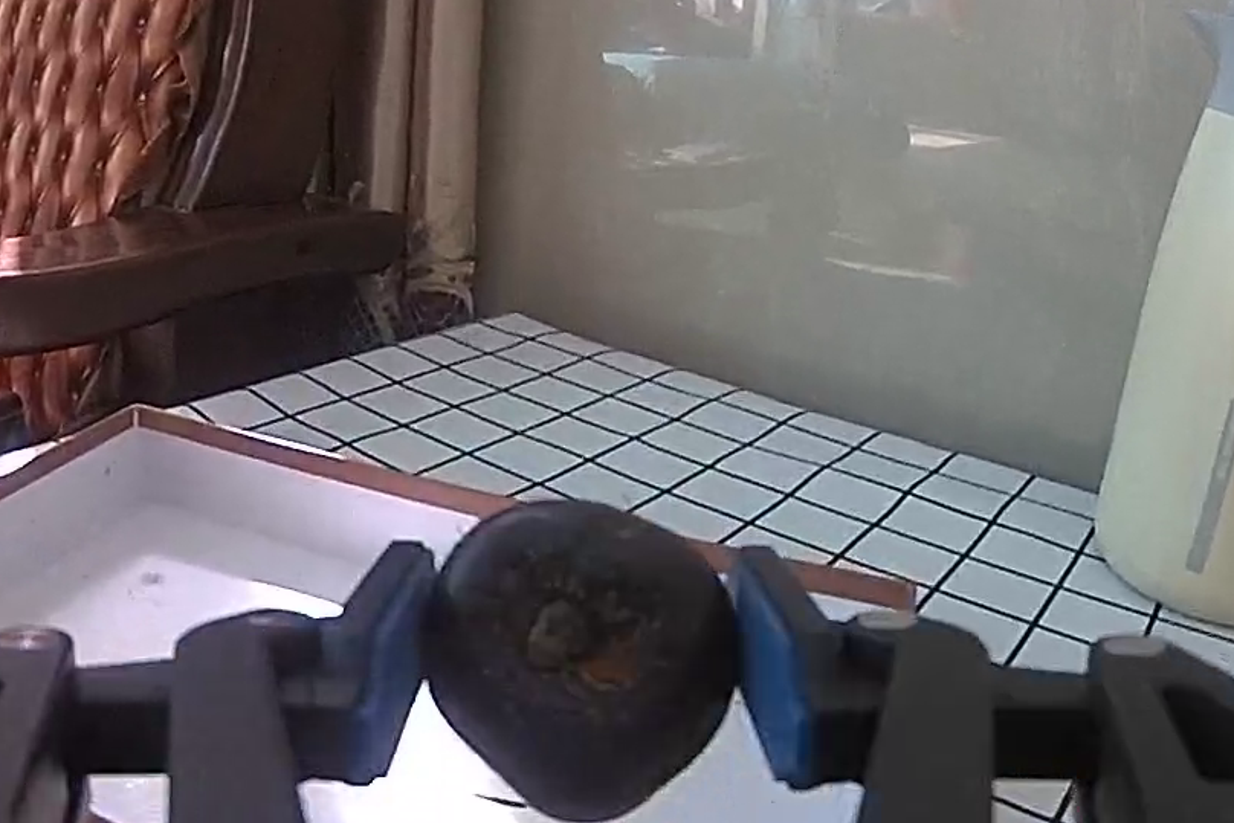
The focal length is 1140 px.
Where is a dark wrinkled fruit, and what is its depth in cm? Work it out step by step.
Position in the image: (576, 678)
Edge pixels: (472, 532), (693, 761)
Apparent span = √((693 - 472)² + (761 - 532)²) = 318 px
Actual span ≈ 3.7 cm
Depth = focal length · actual span / apparent span = 1140 · 3.7 / 318 = 13.3 cm
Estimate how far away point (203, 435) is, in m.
0.457
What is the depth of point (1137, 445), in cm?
46.1
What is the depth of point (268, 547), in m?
0.447
